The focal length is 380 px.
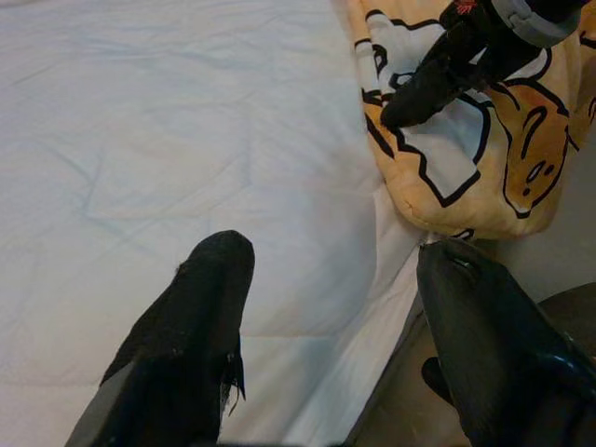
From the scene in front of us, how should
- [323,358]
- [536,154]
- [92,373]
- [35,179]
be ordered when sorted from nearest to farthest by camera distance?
1. [92,373]
2. [323,358]
3. [35,179]
4. [536,154]

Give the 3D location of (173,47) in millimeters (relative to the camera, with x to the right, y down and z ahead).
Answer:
(-124, -176, 369)

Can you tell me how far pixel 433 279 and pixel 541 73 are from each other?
35.8 cm

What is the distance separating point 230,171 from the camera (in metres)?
0.285

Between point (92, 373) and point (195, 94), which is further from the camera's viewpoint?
point (195, 94)

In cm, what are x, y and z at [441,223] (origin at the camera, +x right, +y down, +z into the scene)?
(10.7, -0.2, 28.5)

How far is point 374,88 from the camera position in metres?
0.312

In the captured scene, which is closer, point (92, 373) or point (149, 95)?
point (92, 373)

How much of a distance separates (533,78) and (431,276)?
1.133 feet

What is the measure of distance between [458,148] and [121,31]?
358 millimetres

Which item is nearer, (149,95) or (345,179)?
(345,179)

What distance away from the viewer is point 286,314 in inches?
9.73

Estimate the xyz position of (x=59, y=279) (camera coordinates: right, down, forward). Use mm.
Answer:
(-160, 36, 251)

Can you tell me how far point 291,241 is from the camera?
0.862ft

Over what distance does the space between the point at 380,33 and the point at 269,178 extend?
16.9cm

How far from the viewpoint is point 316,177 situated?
28.6 centimetres

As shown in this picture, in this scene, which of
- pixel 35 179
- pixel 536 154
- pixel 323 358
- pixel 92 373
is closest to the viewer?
pixel 92 373

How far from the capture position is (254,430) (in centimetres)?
22.4

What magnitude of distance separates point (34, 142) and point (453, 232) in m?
0.359

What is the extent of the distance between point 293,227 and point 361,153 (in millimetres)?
86

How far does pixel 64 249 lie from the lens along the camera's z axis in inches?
10.34

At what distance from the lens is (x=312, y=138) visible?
0.300 meters

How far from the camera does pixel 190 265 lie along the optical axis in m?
0.082
